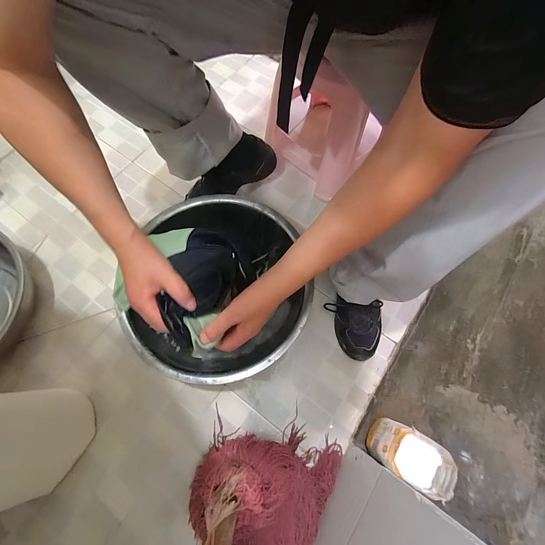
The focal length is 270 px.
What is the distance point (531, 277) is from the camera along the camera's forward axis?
2.253 ft

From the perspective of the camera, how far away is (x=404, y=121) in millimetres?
269

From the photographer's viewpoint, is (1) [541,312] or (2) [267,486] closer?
(2) [267,486]

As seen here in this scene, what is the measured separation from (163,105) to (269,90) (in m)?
0.574

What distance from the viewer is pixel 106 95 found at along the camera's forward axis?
41.4 centimetres

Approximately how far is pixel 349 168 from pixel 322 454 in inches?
24.72

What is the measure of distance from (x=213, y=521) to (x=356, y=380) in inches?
14.18

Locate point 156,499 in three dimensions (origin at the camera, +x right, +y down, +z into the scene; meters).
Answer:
(-0.221, 0.433, 0.522)

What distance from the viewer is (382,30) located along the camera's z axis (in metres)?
0.282

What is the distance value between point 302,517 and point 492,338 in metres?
0.550

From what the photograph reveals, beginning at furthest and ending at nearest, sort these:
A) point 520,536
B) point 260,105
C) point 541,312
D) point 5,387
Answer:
1. point 260,105
2. point 541,312
3. point 5,387
4. point 520,536

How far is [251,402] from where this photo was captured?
585mm

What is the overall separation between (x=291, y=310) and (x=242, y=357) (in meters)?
0.148

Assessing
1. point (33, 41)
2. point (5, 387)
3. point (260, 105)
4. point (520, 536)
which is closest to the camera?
point (33, 41)

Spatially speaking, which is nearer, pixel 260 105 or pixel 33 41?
pixel 33 41

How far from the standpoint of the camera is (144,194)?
75.2cm

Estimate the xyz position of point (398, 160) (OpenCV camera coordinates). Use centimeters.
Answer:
(12.9, -11.4, 27.9)

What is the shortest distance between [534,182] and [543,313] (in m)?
0.602

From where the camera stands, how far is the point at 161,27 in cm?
34.5

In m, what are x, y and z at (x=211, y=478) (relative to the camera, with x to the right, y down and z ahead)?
(-0.103, 0.350, 0.464)

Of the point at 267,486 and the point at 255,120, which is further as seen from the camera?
the point at 255,120

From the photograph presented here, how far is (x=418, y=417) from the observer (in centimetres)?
57.2

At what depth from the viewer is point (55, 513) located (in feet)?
1.649
